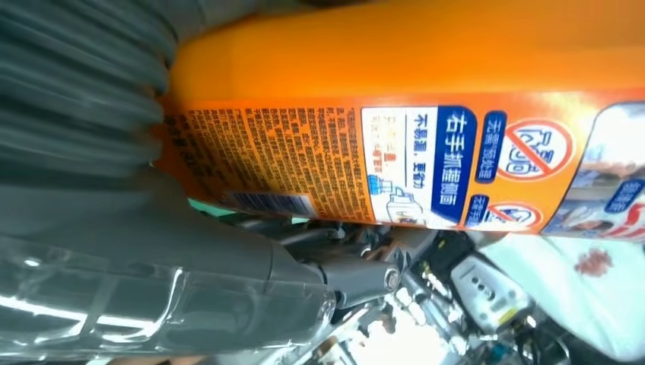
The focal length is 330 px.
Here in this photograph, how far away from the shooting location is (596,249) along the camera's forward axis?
755 mm

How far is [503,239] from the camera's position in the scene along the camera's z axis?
76.9 cm

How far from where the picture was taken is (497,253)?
0.79 m

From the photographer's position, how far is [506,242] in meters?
0.77
